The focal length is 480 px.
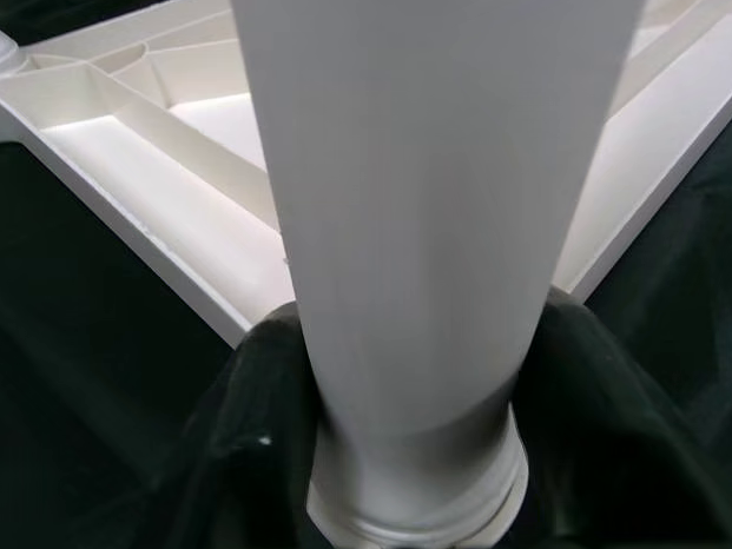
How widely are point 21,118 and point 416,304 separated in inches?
10.29

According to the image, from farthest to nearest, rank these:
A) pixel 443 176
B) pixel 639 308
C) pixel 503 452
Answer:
1. pixel 639 308
2. pixel 503 452
3. pixel 443 176

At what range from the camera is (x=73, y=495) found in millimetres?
141

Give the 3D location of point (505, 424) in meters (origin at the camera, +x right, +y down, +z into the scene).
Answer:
(0.022, 0.024, 0.075)

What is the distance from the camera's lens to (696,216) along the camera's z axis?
213mm

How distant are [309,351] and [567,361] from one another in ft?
0.110

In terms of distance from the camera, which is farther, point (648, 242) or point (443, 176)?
point (648, 242)

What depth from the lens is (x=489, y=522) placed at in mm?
78

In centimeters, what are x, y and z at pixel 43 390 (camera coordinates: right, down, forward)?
(-11.0, 4.0, 16.4)

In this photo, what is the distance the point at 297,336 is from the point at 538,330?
1.31 inches

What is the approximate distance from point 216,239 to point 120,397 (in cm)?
7.5

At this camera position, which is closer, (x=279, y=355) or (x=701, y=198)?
(x=279, y=355)

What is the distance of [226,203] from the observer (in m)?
0.226

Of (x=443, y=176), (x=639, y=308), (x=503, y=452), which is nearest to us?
(x=443, y=176)

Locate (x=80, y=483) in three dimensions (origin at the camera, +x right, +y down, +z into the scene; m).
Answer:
(-0.085, 0.062, 0.143)

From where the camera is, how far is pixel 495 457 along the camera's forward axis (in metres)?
0.077

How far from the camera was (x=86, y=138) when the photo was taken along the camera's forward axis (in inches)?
10.37

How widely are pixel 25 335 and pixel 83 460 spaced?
6.2 centimetres

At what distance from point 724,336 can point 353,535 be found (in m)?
0.158

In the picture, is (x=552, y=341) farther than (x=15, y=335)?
No

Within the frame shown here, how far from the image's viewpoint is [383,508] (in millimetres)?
77

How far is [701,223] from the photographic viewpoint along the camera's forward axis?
210 mm

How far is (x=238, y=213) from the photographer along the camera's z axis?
22.0 centimetres
